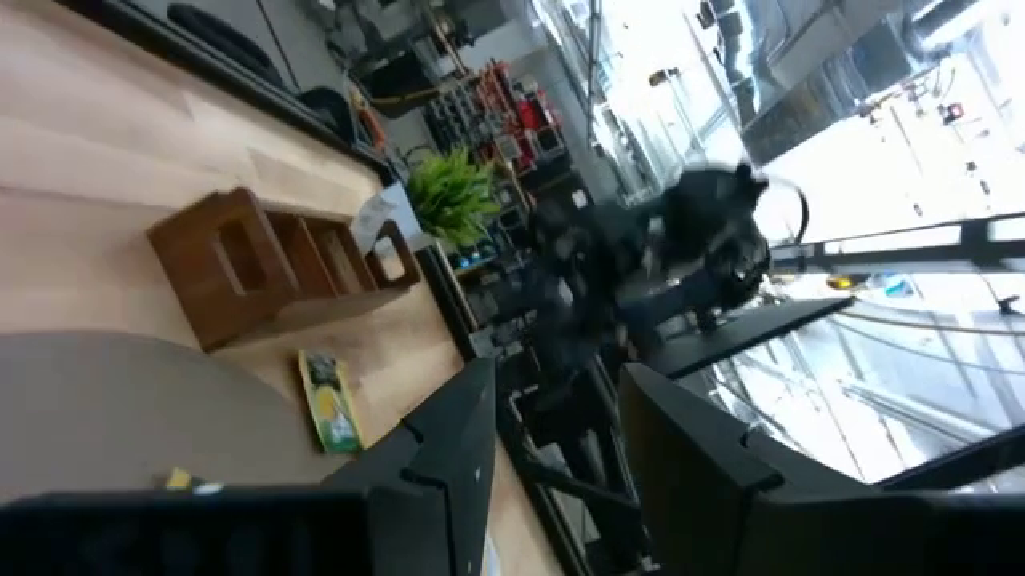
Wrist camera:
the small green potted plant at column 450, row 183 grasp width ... 10.3 centimeters
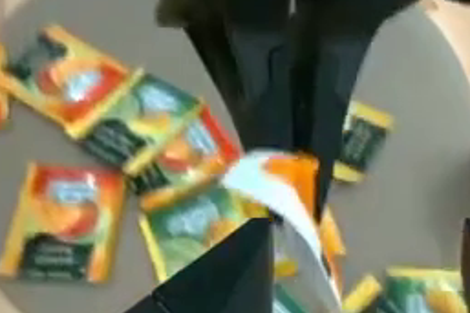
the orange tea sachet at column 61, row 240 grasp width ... 6.5 centimeters
